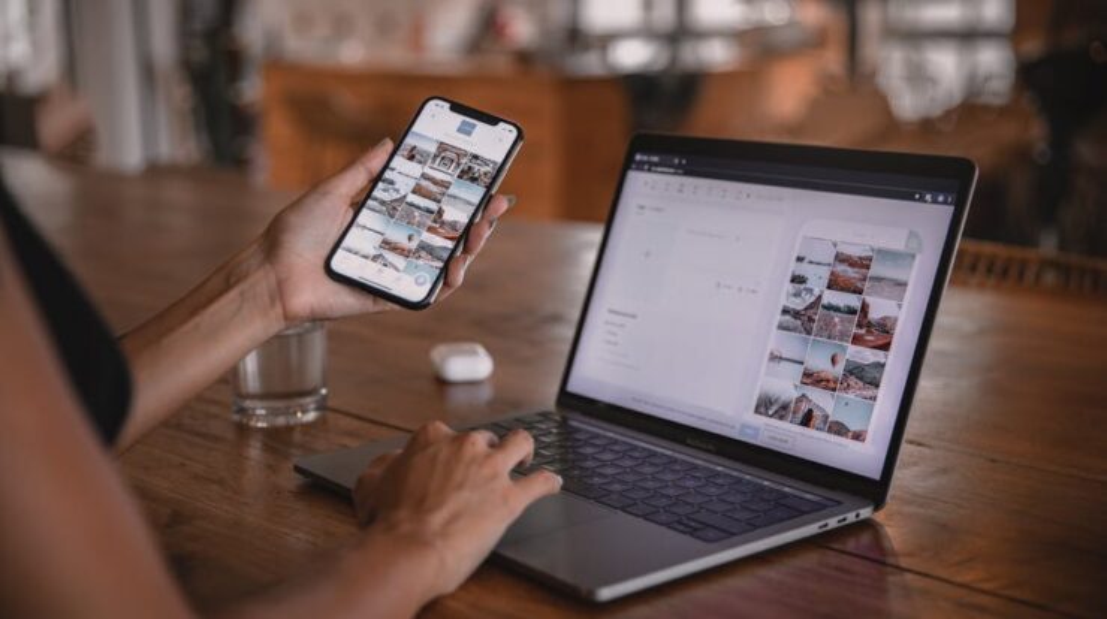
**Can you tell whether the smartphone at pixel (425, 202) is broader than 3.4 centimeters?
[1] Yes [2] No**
1

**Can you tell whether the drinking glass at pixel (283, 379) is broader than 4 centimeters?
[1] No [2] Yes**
2

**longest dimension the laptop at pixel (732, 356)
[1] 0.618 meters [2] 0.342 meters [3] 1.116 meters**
2

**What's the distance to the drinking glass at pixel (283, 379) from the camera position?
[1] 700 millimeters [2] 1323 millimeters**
2

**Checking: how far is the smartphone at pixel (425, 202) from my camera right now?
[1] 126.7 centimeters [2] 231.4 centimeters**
1

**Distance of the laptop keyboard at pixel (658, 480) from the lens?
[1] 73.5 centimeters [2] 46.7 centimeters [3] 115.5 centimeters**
3

